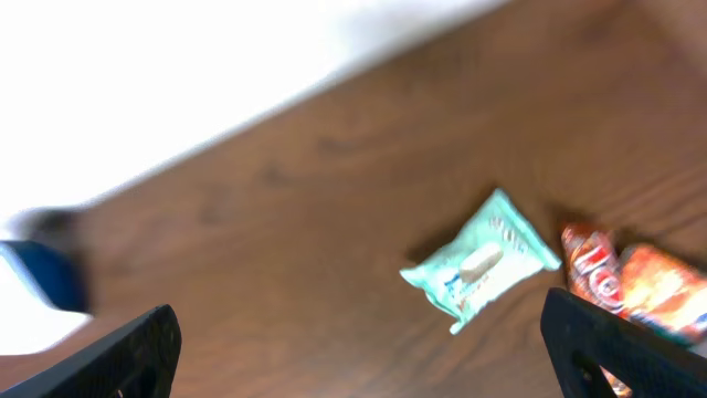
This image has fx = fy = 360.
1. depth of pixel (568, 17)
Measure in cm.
Approximately 38.3 cm.
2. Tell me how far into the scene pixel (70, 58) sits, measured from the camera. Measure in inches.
It's about 10.7 in away.
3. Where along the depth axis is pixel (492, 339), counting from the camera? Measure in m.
I'd say 0.337 m.
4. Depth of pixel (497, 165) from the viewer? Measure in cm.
Looks like 36.8 cm.
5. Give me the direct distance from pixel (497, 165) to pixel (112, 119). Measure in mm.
Roughly 388 mm in a straight line.
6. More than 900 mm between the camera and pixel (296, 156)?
no
